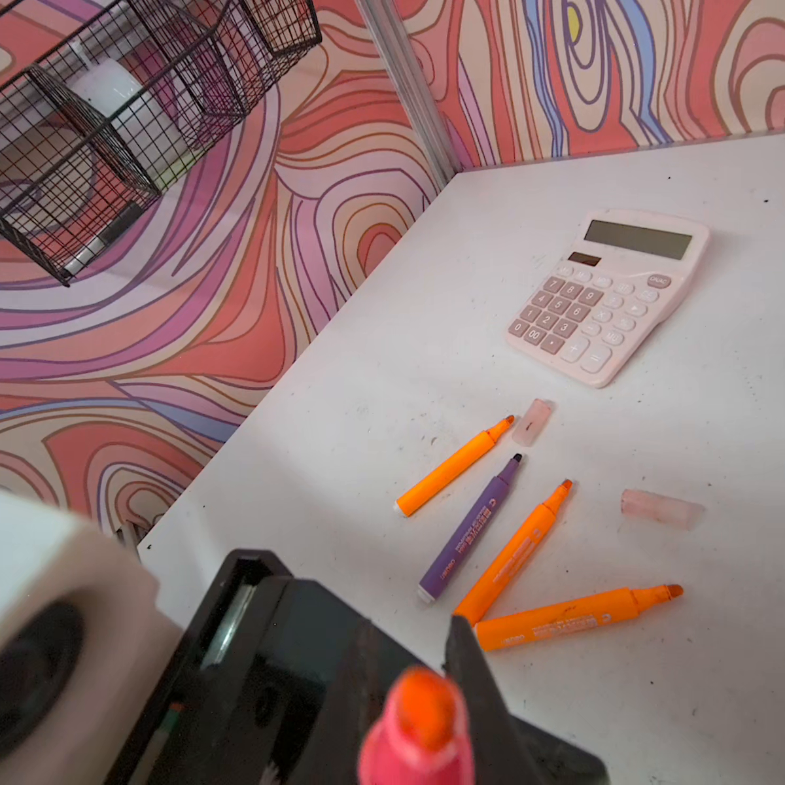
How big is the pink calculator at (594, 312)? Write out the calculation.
Actual span ≈ 15.0 cm
Edge pixels: (554, 368), (666, 215)
Span in the image = √((666 − 554)² + (368 − 215)²) = 190 px
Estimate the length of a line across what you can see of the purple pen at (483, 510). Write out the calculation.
Actual span ≈ 12.2 cm
Edge pixels: (422, 598), (521, 456)
Span in the image = √((521 − 422)² + (598 − 456)²) = 173 px
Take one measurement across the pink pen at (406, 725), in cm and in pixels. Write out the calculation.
Actual span ≈ 1.4 cm
Edge pixels: (373, 725), (467, 725)
Span in the image = 467 − 373 = 94 px
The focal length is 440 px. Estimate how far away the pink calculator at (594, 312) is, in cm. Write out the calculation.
Depth = focal length × actual span ÷ span in the image = 440 × 15.0 ÷ 190 = 34.7 cm
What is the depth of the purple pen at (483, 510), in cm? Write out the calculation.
Depth = focal length × actual span ÷ span in the image = 440 × 12.2 ÷ 173 = 31.0 cm
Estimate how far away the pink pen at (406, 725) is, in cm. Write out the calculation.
Depth = focal length × actual span ÷ span in the image = 440 × 1.4 ÷ 94 = 6.6 cm
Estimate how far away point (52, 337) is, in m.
0.511
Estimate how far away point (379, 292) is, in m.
0.628
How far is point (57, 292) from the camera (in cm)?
50.4
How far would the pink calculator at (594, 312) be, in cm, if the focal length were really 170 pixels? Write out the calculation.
Depth = focal length × actual span ÷ span in the image = 170 × 15.0 ÷ 190 = 13.4 cm
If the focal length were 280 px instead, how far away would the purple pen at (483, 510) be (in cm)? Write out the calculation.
Depth = focal length × actual span ÷ span in the image = 280 × 12.2 ÷ 173 = 19.7 cm
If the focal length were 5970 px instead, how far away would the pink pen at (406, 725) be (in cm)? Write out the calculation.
Depth = focal length × actual span ÷ span in the image = 5970 × 1.4 ÷ 94 = 88.9 cm
